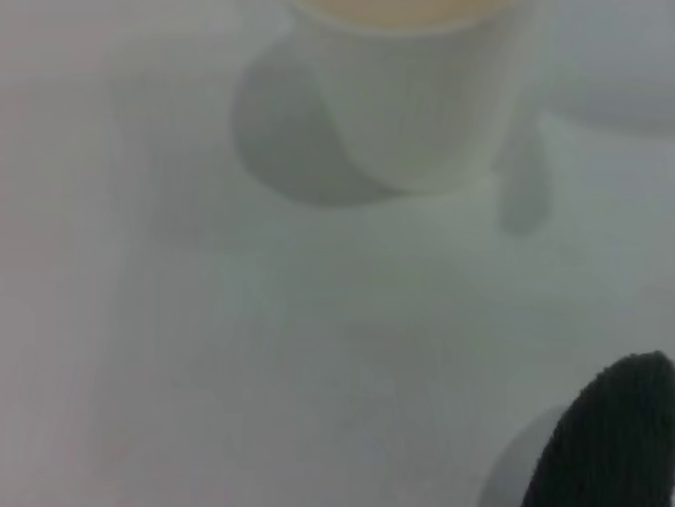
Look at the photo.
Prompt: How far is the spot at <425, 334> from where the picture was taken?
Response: Roughly 24.7 cm.

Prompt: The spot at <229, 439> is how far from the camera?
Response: Roughly 23.9 cm.

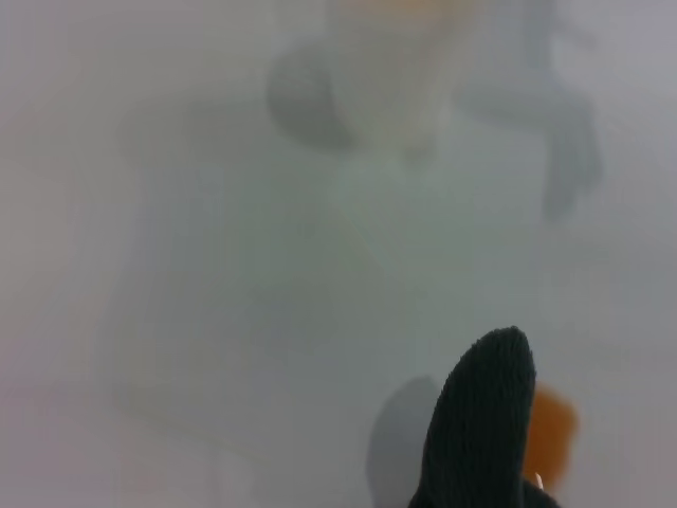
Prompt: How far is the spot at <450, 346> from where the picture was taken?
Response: Roughly 26.1 cm.

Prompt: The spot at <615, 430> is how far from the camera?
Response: Roughly 24.8 cm.

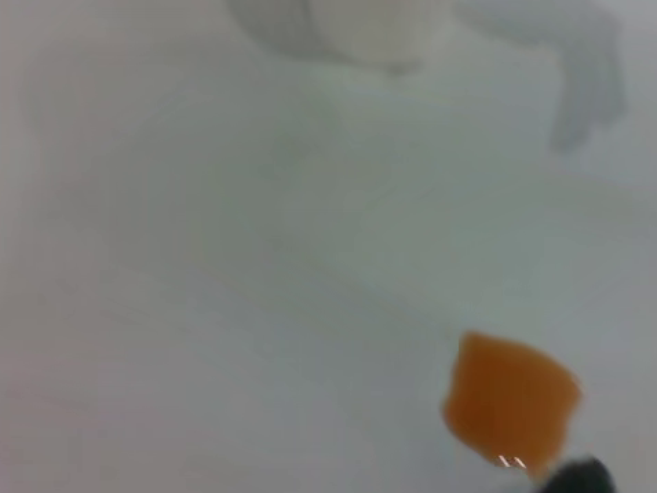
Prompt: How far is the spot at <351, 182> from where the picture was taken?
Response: Roughly 28.2 cm.

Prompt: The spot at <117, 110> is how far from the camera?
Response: Roughly 28.5 cm.

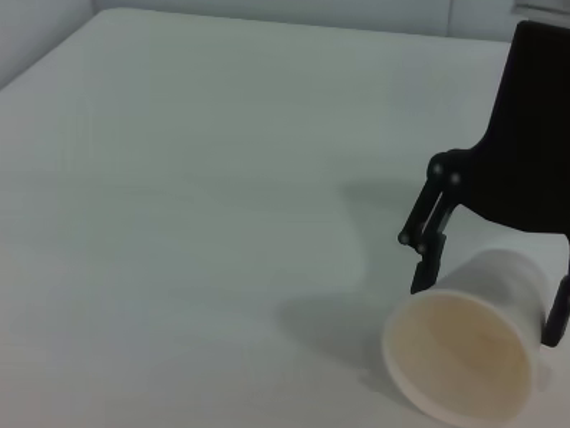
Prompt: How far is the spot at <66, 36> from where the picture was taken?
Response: Roughly 87.2 cm.

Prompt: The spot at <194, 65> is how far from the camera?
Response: Roughly 80.4 cm.

